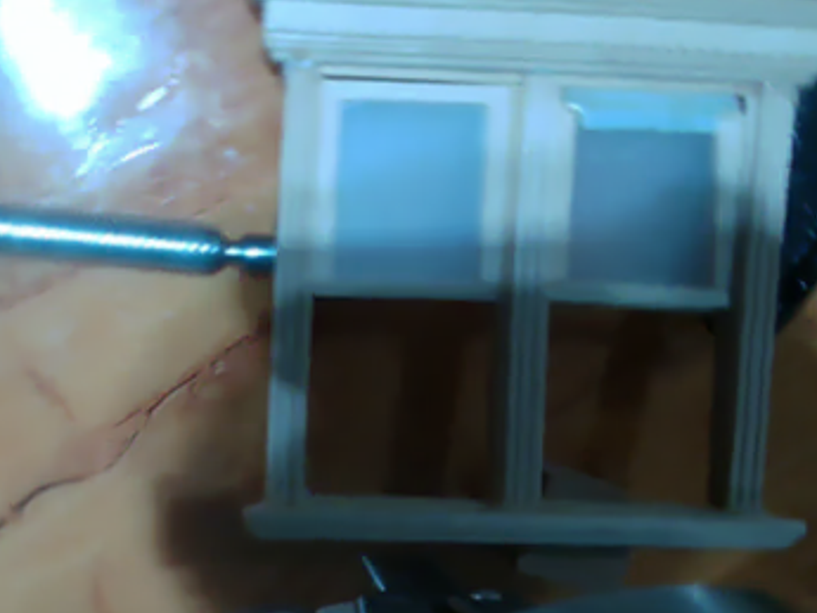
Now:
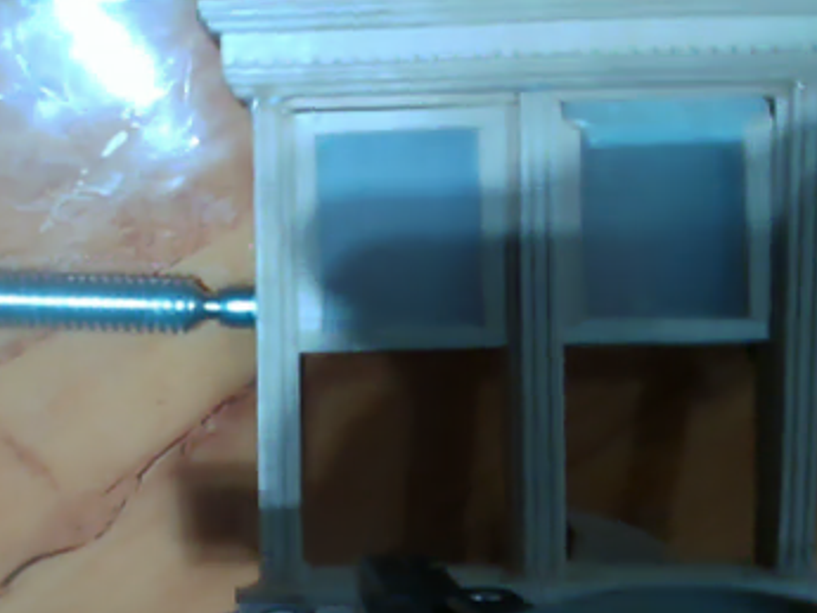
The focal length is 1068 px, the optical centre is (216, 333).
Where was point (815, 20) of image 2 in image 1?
[787, 32]
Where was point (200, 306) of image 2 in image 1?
[222, 251]
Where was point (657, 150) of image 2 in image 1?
[641, 136]
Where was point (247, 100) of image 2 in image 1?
[282, 64]
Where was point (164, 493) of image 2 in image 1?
[172, 429]
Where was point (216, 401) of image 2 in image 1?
[226, 344]
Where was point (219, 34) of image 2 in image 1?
[263, 1]
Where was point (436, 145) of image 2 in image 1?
[448, 118]
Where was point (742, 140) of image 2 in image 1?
[715, 133]
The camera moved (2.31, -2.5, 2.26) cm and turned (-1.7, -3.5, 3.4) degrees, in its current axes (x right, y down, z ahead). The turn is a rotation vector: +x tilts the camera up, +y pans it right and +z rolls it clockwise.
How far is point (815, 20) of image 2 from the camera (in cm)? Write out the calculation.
Same point in image 1: (787, 32)
Lens distortion: small
Corrected for the turn = (787, 32) rotated by (1.7, 3.5, -3.4) degrees = (859, -51)
Parallax in y = -51 - 20 = -71 px
Pixels from centre = -51 - 333 = -384 px
Depth = (focal length * move down - pixels from centre * move ahead) / parallax = (1068 * (-2.5) - (-384) * 2.26) / (-71) = (-2670 - (-867.84)) / (-71) = -1802.16 / (-71) = 25.4 cm
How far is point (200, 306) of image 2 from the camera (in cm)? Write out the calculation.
Same point in image 1: (222, 251)
Lens distortion: small
Corrected for the turn = (222, 251) rotated by (1.7, 3.5, -3.4) degrees = (282, 217)
Parallax in y = 217 - 306 = -89 px
Pixels from centre = 217 - 333 = -116 px
Depth = (focal length * move down - pixels from centre * move ahead) / parallax = (1068 * (-2.5) - (-116) * 2.26) / (-89) = (-2670 - (-262.16)) / (-89) = -2407.84 / (-89) = 27.1 cm
